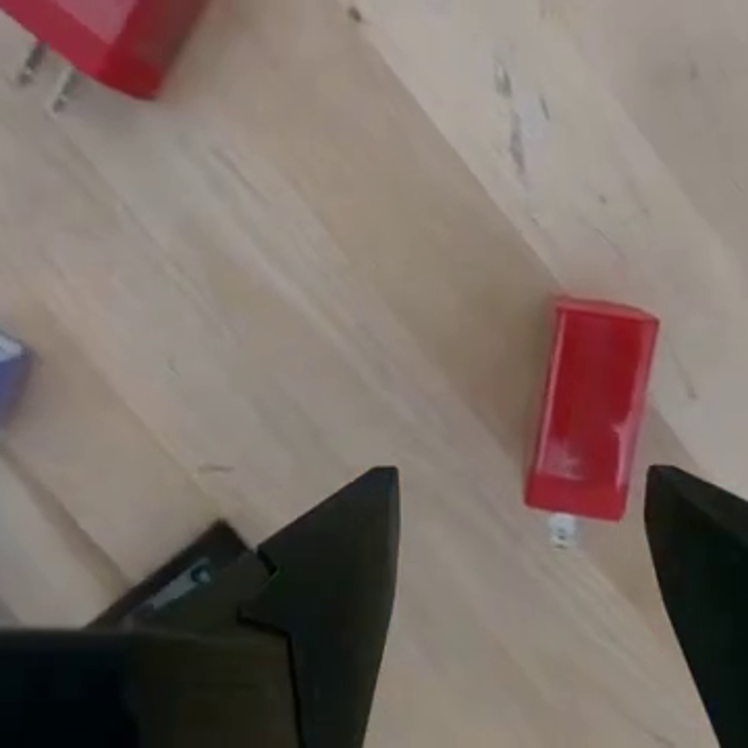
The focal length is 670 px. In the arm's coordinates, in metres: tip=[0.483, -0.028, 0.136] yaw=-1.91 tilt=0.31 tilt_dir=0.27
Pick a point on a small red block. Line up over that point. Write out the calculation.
Small red block: pixel (593, 429)
Spot straight below the gripper: (544, 418)
Gap right in the image ≈ 0.012 m
Gap up in the image ≈ -0.002 m
Image right, in the arm's axes = (cos(yaw), sin(yaw)) = (cos(-1.91), sin(-1.91)) = (-0.333, -0.943)
Image up, in the arm's axes = (-sin(yaw), cos(yaw)) = (0.943, -0.333)
Move = gap right · image right + gap up · image up = 0.012 · (-0.333, -0.943) + (-0.002) · (0.943, -0.333) = (-0.006, -0.011) m
New position = tip + move = (0.483, -0.028) + (-0.006, -0.011) = (0.477, -0.039) m
Distance to move = √((-0.006)² + (-0.011)²) = 0.013 m
Lined up to begin with (within 0.02 m)? 0.013 < 0.02, so yes
